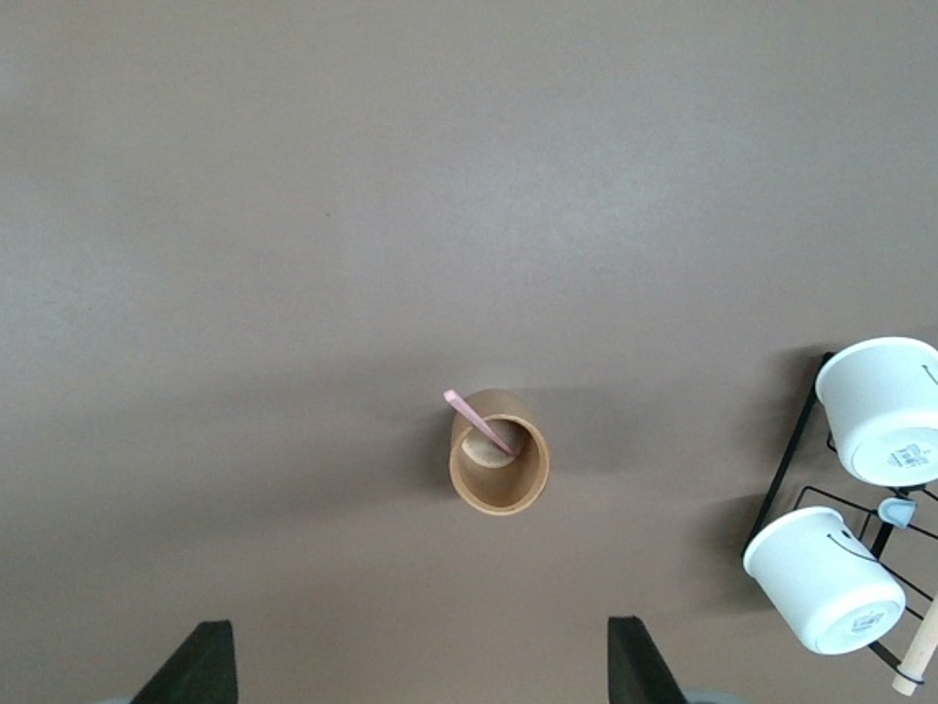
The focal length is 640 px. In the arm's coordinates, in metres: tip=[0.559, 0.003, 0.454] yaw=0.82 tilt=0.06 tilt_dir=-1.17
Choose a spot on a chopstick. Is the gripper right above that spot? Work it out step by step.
Chopstick: at (478, 423)
Where the gripper would land: (461, 376)
Offset right in the picture ≈ 0.017 m
Offset up in the picture ≈ -0.021 m
Picture right, in the arm's axes = (cos(yaw), sin(yaw)) = (cos(0.82), sin(0.82)) = (0.682, 0.731)
Picture up, in the arm's axes = (-sin(yaw), cos(yaw)) = (-0.731, 0.682)
Move = offset right × picture right + offset up × picture up = 0.017 × (0.682, 0.731) + (-0.021) × (-0.731, 0.682) = (0.027, -0.002) m
Target = tip + move = (0.559, 0.003) + (0.027, -0.002) = (0.586, 0.001) m
Length of the move = √(0.027² + (-0.002)²) = 0.027 m
Lined up (within 0.02 m)? 0.027 ≥ 0.02, so no
